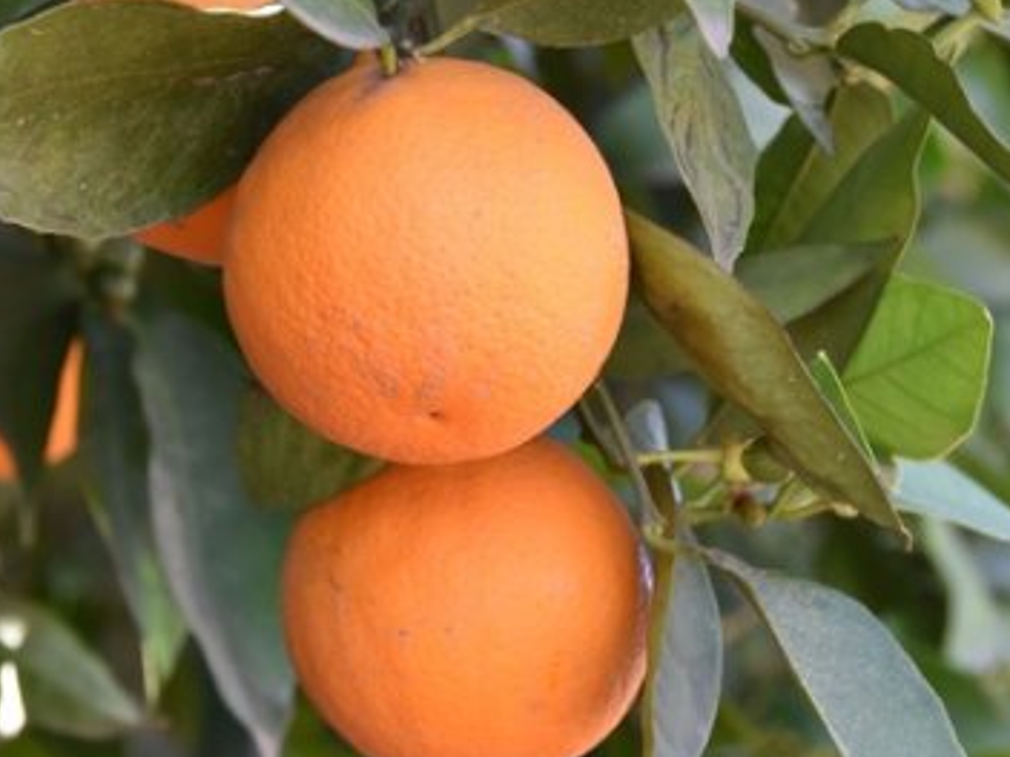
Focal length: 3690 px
Query: Distance of the green leaf at column 107, row 110 from the lens?
Result: The green leaf at column 107, row 110 is at a depth of 70.5 cm.
Query: Compare the orange at column 426, row 262 with pixel column 1, row 368: which one is closer to the camera?
Result: Of the orange at column 426, row 262 and pixel column 1, row 368, nearest the camera position is the orange at column 426, row 262.
Query: Find the depth of pixel column 294, row 371.
Result: Pixel column 294, row 371 has a depth from the camera of 69.7 cm.
Query: For this image, determine the depth of pixel column 512, row 313.
Result: The z-distance from the camera to pixel column 512, row 313 is 67.8 cm.
Query: What's the camera depth reading for pixel column 365, row 299?
Result: Looking through the camera, pixel column 365, row 299 is about 67.9 cm away.
